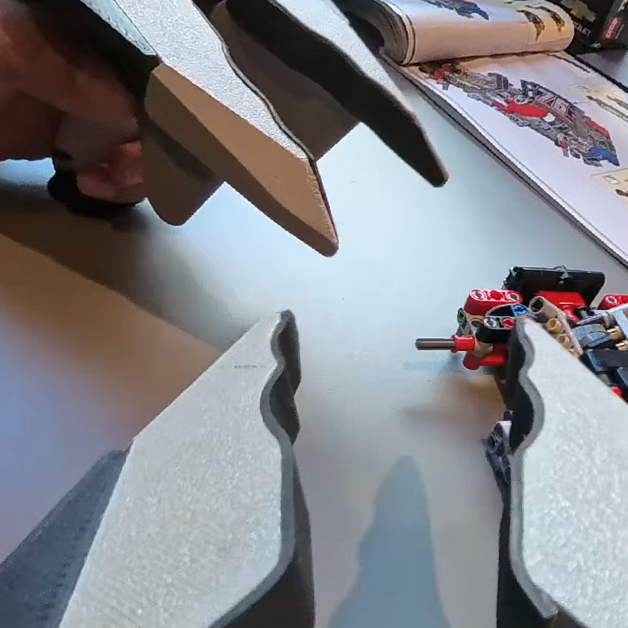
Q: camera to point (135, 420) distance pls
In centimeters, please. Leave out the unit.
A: 21.1
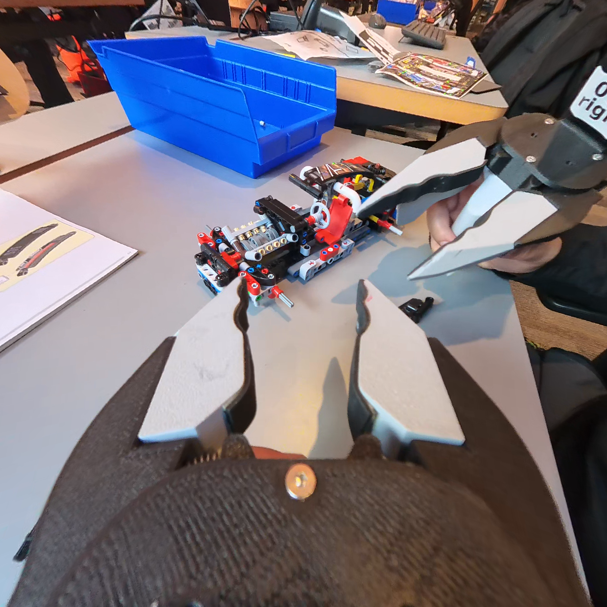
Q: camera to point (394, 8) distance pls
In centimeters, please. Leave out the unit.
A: 182.5
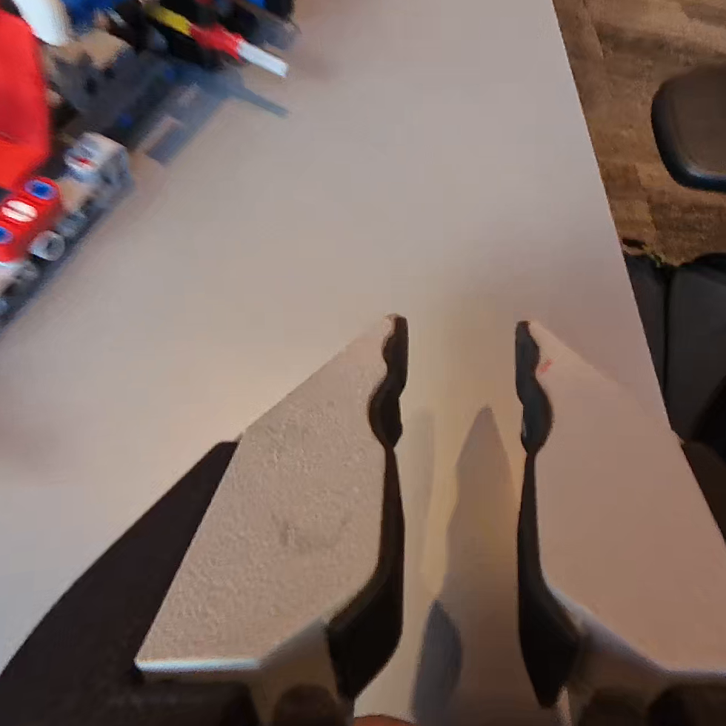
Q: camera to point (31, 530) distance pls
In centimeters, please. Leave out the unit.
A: 15.5
